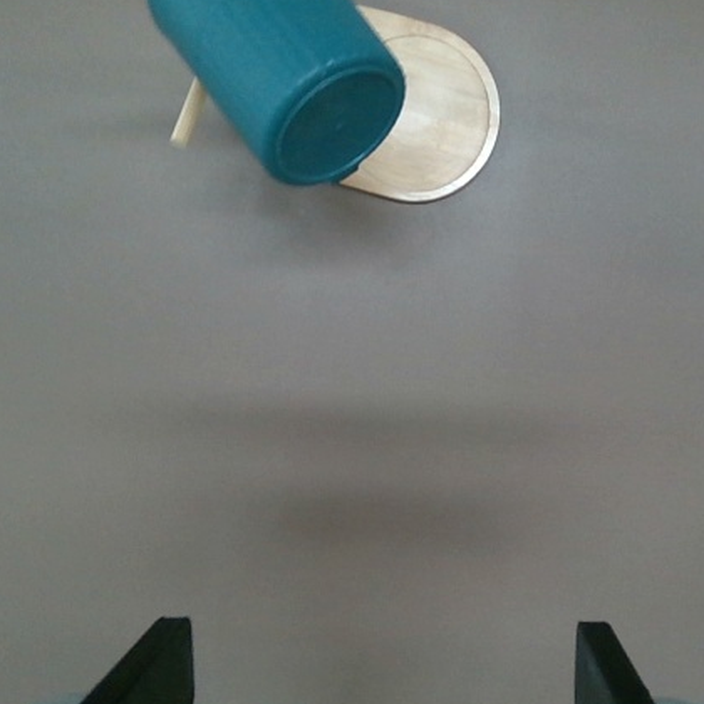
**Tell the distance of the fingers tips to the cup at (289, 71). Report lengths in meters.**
About 0.217 m

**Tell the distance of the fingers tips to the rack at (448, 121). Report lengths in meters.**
About 0.450 m

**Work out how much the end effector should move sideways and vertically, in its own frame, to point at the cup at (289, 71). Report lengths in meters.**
Left by 0.045 m and up by 0.180 m

